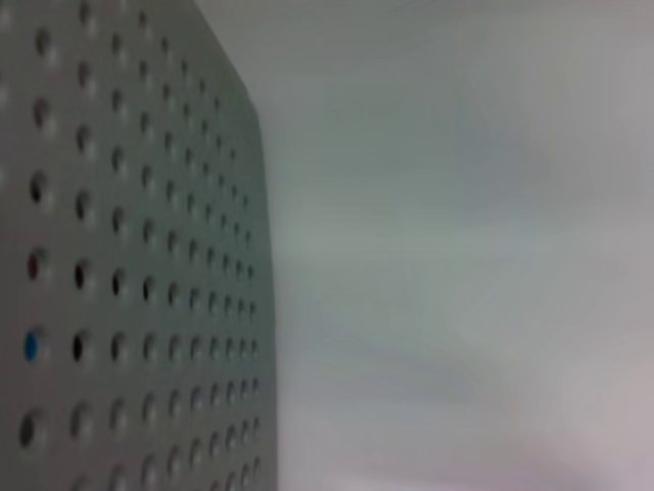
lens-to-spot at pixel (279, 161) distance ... 21.0 centimetres.
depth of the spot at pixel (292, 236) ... 20.5 centimetres.
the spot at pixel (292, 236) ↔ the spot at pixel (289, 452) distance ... 6.9 centimetres.
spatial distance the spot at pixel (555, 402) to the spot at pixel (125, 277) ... 13.7 centimetres.
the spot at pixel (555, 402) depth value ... 18.5 centimetres.
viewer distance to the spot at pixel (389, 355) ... 19.5 centimetres.
